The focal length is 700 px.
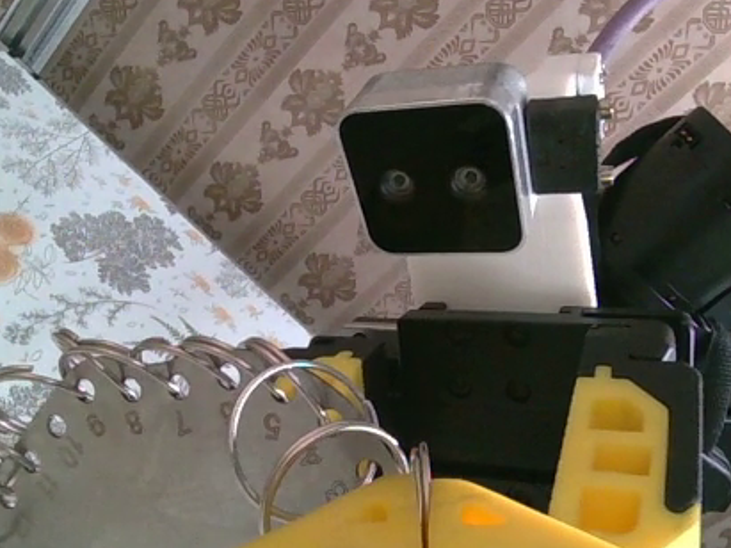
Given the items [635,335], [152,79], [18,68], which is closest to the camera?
[635,335]

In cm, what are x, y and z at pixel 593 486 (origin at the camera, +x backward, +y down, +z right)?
(-12.5, 3.9, 4.2)

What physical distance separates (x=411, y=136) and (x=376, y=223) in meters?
0.03

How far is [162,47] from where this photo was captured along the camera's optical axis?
0.71 m

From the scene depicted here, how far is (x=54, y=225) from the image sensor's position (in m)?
0.56

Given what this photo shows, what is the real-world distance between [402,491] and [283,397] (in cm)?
7.6

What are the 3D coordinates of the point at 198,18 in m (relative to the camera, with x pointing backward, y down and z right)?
(-0.695, -0.254, -0.166)

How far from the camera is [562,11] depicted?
24.36 inches

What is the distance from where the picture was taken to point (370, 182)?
0.17m

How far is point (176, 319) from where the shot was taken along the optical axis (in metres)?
0.59

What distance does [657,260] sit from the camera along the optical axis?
0.22 m

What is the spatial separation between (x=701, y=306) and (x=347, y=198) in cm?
52.8

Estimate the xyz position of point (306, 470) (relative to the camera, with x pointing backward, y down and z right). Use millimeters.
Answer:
(-150, 42, -12)

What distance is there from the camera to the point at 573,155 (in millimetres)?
158

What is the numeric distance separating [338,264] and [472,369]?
1.933 feet

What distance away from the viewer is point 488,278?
0.19m

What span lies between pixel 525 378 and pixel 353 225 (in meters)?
0.58

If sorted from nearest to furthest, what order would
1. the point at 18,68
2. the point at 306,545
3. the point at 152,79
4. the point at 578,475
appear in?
the point at 306,545 < the point at 578,475 < the point at 18,68 < the point at 152,79

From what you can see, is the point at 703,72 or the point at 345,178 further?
the point at 345,178

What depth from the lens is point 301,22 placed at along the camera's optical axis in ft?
2.21

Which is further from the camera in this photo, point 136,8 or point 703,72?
point 136,8

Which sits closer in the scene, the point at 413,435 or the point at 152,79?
the point at 413,435

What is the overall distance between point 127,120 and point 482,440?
67.1 centimetres
